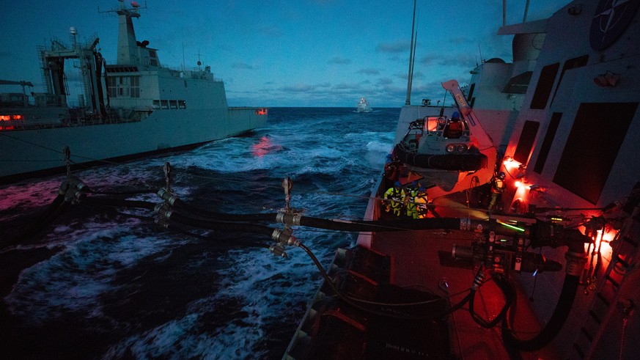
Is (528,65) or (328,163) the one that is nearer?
(528,65)

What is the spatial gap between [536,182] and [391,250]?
370 centimetres

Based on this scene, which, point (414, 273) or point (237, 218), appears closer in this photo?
point (237, 218)

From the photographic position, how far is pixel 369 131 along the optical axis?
52.3m

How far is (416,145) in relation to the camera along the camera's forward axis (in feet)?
35.4

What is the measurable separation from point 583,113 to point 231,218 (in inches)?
250

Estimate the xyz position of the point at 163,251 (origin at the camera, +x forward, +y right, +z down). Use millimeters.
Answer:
(9781, -5469, 2479)

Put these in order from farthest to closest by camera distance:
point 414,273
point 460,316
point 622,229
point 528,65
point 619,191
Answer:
point 528,65 > point 414,273 > point 460,316 > point 619,191 > point 622,229

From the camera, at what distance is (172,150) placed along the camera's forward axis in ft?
91.8

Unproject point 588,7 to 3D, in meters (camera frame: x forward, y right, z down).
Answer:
(6.57, 6.29, -4.04)

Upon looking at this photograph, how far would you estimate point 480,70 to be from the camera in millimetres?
18312

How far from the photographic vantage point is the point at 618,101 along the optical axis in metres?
4.34

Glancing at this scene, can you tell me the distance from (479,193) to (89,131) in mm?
24840

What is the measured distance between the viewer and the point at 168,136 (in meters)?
26.9

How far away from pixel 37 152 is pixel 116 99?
1160 centimetres

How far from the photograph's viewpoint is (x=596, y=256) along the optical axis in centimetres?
396

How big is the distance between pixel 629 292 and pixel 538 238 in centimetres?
141

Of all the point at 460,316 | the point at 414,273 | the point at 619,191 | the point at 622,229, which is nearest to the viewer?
the point at 622,229

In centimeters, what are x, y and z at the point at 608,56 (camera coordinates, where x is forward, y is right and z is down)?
(539, 554, -238)

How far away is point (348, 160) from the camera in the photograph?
85.8ft

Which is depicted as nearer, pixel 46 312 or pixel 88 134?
pixel 46 312

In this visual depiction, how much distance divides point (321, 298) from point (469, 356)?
2.45 meters

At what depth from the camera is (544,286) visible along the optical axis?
4996 mm
